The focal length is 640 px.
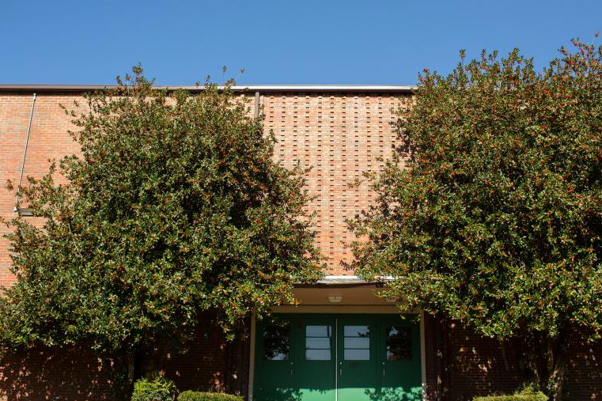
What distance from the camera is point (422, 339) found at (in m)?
16.2

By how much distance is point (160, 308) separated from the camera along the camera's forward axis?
1265 centimetres

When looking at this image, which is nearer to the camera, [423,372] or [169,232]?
[169,232]

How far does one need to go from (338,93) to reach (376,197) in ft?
10.7

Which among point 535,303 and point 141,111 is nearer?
point 535,303

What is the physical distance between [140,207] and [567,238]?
8669 mm

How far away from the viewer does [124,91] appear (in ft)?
51.3

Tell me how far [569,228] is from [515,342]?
3771 millimetres

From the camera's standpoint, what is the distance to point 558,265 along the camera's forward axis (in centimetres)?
1237

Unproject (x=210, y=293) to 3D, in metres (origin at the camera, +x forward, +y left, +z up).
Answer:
(13.09, 1.83, -1.90)

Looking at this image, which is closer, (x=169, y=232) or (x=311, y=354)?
(x=169, y=232)

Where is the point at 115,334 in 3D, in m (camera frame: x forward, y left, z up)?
(12.90, 3.69, -2.67)

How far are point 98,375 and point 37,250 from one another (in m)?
3.65

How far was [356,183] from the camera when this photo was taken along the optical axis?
53.4 feet

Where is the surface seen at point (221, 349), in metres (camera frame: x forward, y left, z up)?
(15.85, 1.94, -3.68)

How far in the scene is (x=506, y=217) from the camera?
12.6m

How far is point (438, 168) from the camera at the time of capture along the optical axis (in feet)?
45.1

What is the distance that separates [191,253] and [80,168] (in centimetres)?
328

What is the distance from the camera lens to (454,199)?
1332 cm

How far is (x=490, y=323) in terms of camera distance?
42.1 feet

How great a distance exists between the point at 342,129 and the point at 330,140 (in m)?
0.45
